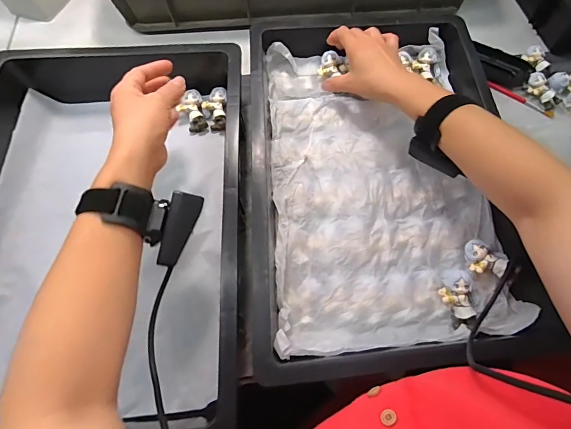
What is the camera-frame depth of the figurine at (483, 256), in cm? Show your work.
Edge pixels: (464, 246), (504, 270)
Real size parallel to the image plane ≈ 5.5 cm
Size in the image = sqrt((504 - 464)^2 + (270 - 246)^2) = 47 px
Focal length ≈ 360 px
Distance = focal length * real size / size in the image = 360 * 5.5 / 47 = 42.1 cm
